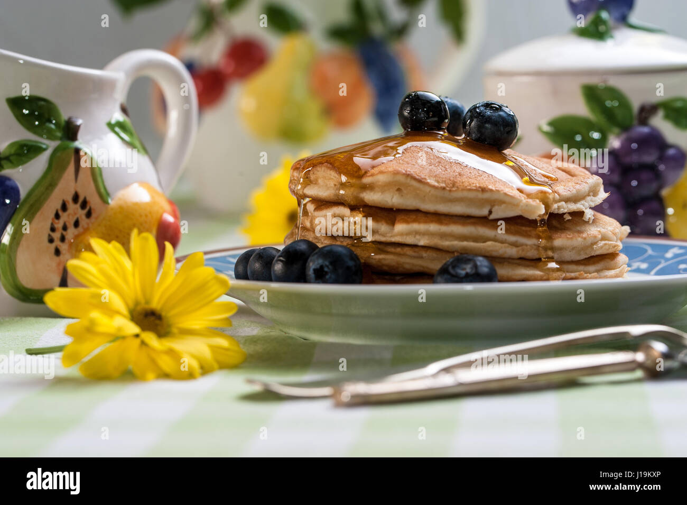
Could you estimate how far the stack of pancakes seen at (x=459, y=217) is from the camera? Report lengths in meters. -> 0.368 meters.
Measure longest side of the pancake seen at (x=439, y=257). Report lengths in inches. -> It's about 3.9 inches long.
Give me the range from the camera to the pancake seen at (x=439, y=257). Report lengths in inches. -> The camera is 14.5 inches from the pancake seen at (x=439, y=257).
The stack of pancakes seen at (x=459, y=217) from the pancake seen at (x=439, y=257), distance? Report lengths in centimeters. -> Close to 1.3 centimeters.
